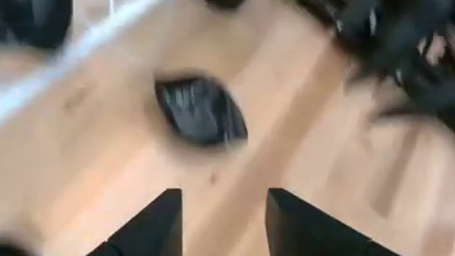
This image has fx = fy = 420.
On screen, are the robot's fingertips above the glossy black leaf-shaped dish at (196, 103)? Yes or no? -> No
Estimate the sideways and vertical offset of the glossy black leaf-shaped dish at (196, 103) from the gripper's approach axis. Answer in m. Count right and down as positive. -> -0.004, 0.059
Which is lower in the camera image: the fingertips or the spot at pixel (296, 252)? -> The spot at pixel (296, 252)
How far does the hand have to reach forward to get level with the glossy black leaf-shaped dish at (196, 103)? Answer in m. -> 0.323
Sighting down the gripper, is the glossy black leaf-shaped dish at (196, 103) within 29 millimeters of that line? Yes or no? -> No
